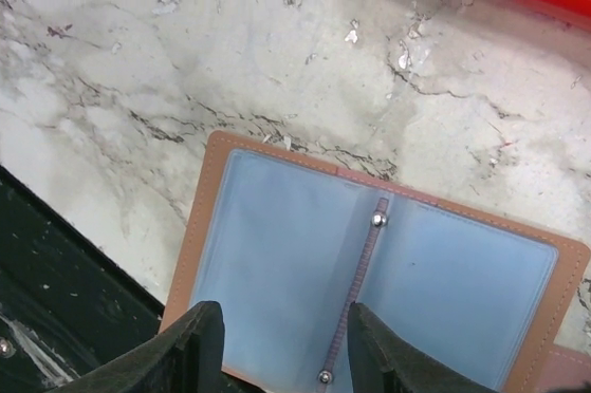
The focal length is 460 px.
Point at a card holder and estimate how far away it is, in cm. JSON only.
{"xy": [314, 237], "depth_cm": 19.6}
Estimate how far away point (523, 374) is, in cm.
18.2
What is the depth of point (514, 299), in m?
0.179
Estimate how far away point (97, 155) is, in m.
0.222
